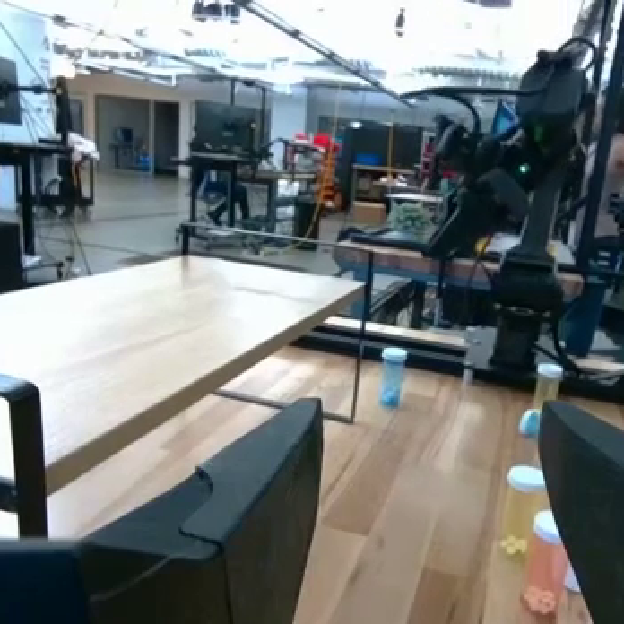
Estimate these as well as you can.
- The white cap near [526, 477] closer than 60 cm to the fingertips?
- yes
